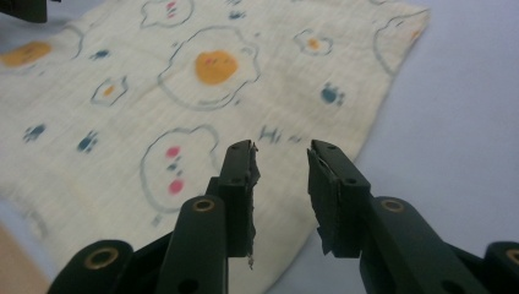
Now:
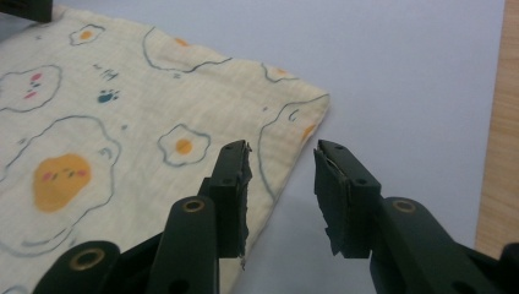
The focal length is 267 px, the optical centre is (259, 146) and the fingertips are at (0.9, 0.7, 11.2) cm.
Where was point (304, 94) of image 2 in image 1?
[407, 10]
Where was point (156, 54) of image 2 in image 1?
out of view
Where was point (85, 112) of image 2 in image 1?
[221, 25]
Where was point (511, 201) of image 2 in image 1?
out of view
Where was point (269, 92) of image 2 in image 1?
[375, 11]
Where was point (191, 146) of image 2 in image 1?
[318, 44]
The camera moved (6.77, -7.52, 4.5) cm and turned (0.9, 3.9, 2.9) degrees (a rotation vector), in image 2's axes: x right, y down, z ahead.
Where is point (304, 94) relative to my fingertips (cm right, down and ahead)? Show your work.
Match in image 1: (407, 10)
Lens distortion: small
Without the rotation = (407, 10) rotated by (-0.9, -3.9, -2.9) degrees = (376, 13)
Parallax in y = 13 - 94 = -81 px
Pixels from centre = 13 - 146 = -133 px
Depth = (focal length * move down - pixels from centre * move ahead) / parallax = (267 * (-7.52) - (-133) * 4.5) / (-81) = (-2007.84 - (-598.5)) / (-81) = -1409.34 / (-81) = 17.4 cm
Right of the camera = (x - centre x) * depth / focal length = (304 - 259) * 17.4 / 267 = 2.9 cm
Down from the camera = (y - centre y) * depth / focal length = (94 - 146) * 17.4 / 267 = -3.4 cm
From the fingertips = (right, down, depth) - fingertips = (2.9, -3.4, 17.4) - (0.9, 0.7, 11.2) = (2.0, -4.1, 6.2) cm
Between the fingers? no
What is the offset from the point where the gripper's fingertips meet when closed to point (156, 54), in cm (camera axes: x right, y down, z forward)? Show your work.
Match in image 1: out of view, so can't triangulate
Estimated depth: about 21.2 cm
Right of the camera = (x - centre x) * depth / focal length = (156 - 259) * 21.2 / 267 = -8.2 cm
Down from the camera = (y - centre y) * depth / focal length = (54 - 146) * 21.2 / 267 = -7.3 cm
From the fingertips = (right, down, depth) - fingertips = (-8.2, -7.3, 21.2) - (0.9, 0.7, 11.2) = (-9.1, -8.0, 10.0) cm
Between the fingers? no
